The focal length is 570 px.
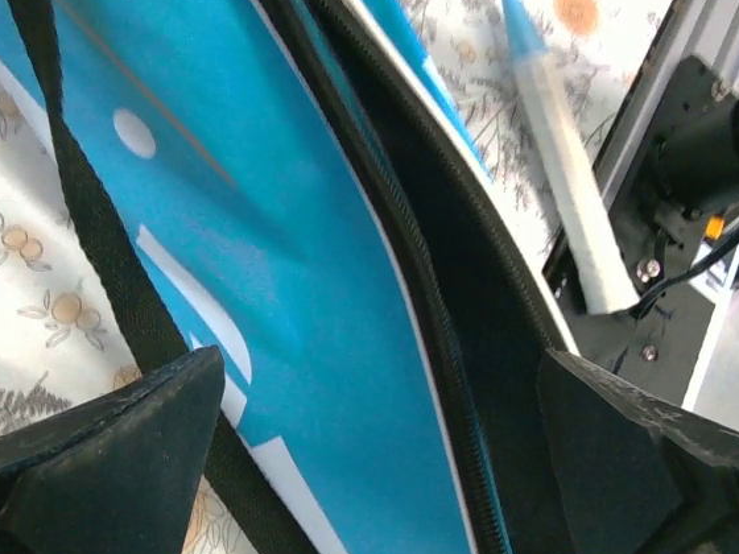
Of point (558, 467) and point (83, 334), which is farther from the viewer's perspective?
point (83, 334)

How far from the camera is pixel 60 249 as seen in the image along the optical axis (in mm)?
251

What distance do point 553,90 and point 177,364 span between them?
0.290m

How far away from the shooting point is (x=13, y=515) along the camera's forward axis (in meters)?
0.068

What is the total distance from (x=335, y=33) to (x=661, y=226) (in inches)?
12.17

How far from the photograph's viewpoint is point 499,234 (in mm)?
146

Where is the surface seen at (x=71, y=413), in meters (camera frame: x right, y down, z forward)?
(-0.053, 0.024, 0.101)

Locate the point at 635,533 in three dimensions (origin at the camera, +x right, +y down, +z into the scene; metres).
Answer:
(0.044, 0.042, 0.090)

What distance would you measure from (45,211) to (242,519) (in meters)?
0.160

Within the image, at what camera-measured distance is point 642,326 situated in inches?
14.06

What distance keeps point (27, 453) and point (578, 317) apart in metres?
0.318

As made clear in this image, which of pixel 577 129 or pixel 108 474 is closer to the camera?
pixel 108 474

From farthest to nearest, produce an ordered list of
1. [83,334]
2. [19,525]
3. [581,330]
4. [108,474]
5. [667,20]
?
[667,20], [581,330], [83,334], [108,474], [19,525]

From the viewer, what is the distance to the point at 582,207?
33.6 centimetres

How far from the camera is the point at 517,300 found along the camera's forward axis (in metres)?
0.148

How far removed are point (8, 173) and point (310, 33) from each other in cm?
18.1

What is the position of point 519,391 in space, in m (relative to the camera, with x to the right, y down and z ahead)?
(0.041, 0.031, 0.154)

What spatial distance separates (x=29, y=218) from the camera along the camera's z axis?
0.250 meters

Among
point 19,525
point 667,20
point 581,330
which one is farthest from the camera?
point 667,20

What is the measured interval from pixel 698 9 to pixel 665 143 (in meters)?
0.150

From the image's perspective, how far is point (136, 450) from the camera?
0.332ft

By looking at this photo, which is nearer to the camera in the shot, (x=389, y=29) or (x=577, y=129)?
(x=389, y=29)

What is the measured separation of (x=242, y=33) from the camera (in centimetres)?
14.7
